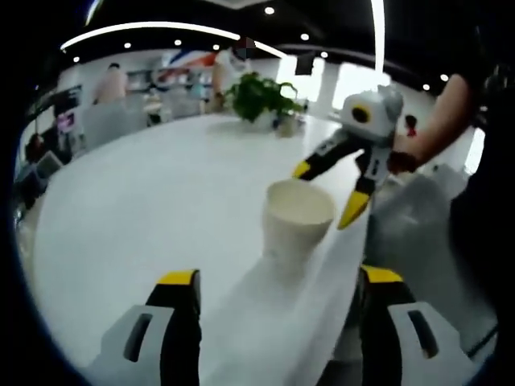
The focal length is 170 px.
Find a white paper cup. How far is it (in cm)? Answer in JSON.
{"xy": [299, 209], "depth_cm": 17.6}
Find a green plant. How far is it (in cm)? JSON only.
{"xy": [256, 96], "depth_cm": 65.2}
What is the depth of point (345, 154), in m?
0.234
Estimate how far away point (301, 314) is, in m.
0.169
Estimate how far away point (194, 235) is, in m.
0.246
